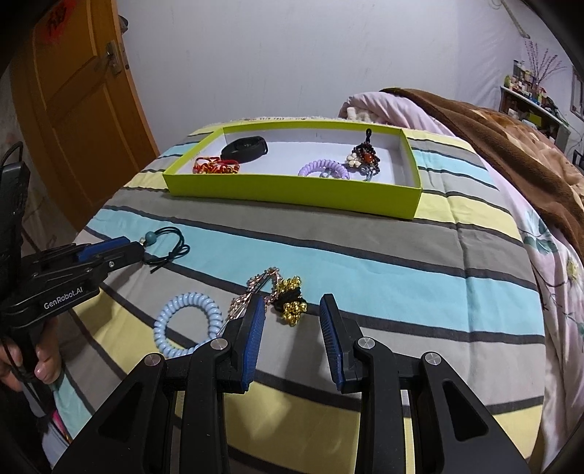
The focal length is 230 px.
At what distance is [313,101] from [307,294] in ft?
4.251

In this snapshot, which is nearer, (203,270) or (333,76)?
(203,270)

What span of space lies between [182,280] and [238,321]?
9.6 centimetres

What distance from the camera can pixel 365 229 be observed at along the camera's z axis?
17.7 centimetres

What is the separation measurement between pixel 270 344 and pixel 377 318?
6.8 centimetres

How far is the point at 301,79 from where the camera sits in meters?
0.997

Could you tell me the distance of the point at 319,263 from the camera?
0.533 feet

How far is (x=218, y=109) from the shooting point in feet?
3.463

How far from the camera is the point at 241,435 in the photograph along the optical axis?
89 millimetres

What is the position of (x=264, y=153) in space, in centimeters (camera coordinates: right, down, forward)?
(-3.5, -12.3, 28.4)

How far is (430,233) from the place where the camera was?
0.164m

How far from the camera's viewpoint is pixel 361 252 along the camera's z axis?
0.163 m

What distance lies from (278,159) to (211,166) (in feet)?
0.281

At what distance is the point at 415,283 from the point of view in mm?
138

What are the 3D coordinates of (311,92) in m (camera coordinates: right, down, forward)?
(0.119, -0.870, 1.059)

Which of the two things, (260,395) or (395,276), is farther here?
(395,276)
